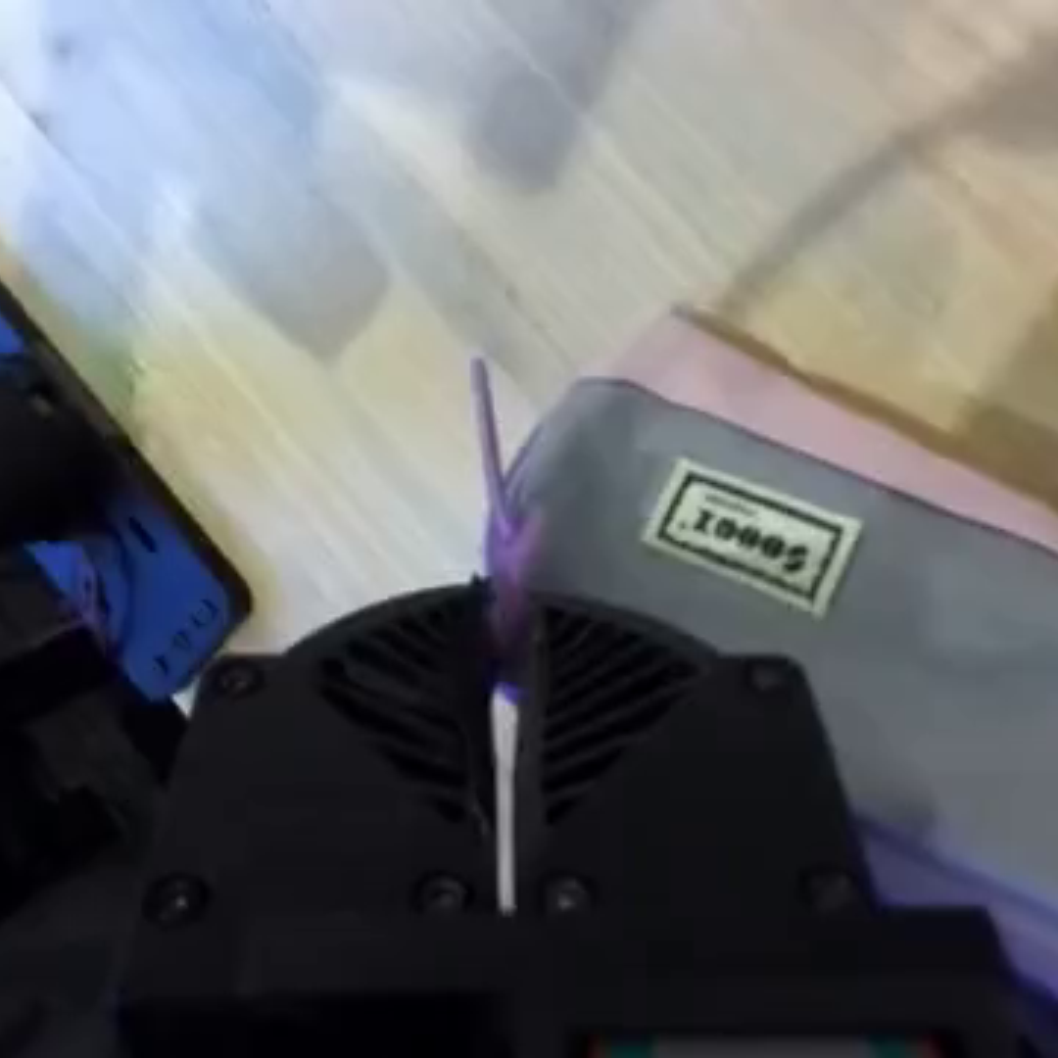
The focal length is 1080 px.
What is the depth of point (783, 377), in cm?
24.6
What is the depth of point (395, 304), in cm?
30.9
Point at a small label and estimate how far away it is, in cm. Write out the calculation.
Pixel: (733, 527)
Endpoints: (663, 495), (845, 571)
Size in the image = sqrt((845 - 663)^2 + (571 - 495)^2) = 197 px
Actual size: about 4.0 cm
Distance from the camera = focal length * actual size / size in the image = 1080 * 4.0 / 197 = 21.9 cm
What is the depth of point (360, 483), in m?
0.335
